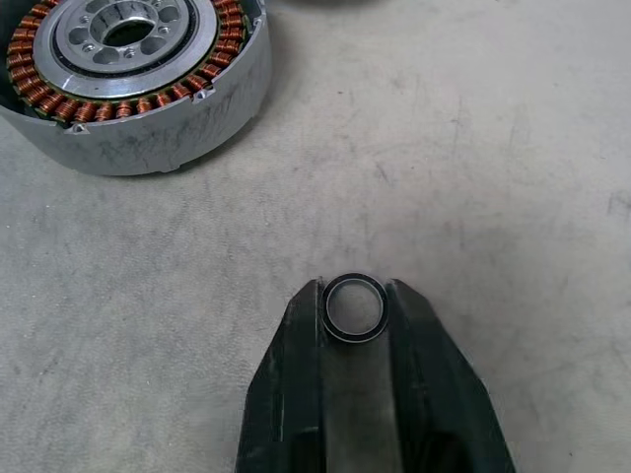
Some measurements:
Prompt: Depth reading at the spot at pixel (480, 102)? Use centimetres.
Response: Approximately 13.2 cm

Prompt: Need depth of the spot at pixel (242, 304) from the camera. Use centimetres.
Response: Approximately 10.4 cm

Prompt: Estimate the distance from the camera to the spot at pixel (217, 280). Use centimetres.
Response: Approximately 10.7 cm

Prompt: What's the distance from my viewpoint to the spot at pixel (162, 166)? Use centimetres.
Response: Approximately 11.4 cm

